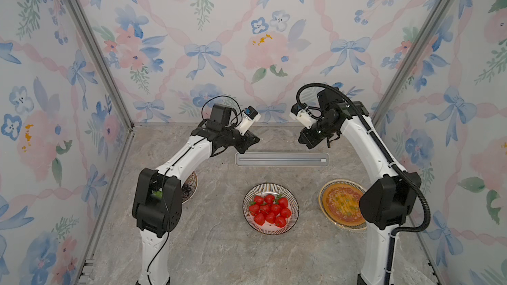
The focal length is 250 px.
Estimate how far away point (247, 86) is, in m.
1.111
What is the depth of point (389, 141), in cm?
113.1
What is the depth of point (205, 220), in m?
0.934
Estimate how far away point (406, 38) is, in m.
0.945
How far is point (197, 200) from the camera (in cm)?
98.3
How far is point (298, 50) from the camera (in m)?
0.982
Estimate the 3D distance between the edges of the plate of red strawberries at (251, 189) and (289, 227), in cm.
19.2
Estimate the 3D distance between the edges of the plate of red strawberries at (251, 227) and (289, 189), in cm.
20.2
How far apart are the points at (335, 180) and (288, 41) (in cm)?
56.8
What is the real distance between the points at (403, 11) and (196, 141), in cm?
83.4
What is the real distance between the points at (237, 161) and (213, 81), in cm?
37.3
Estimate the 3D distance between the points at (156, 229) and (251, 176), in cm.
55.9
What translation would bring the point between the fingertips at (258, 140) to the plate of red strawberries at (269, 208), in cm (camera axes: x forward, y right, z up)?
0.7, 3.9, -24.7
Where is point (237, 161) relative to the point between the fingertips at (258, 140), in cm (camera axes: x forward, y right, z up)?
4.7, -7.5, -7.7
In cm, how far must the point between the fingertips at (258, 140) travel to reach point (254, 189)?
19.6
